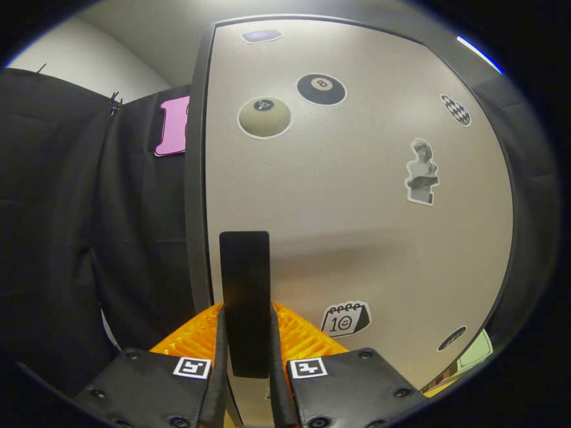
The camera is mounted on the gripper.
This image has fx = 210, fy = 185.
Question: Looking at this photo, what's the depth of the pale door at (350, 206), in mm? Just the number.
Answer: 137

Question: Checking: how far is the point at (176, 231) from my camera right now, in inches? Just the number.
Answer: 23.1

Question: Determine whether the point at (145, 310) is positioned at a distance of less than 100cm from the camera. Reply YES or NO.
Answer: YES

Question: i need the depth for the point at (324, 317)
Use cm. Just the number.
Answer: 13.5

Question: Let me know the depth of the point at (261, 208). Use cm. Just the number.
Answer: 13.8

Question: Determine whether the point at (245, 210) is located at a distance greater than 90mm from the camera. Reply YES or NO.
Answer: YES

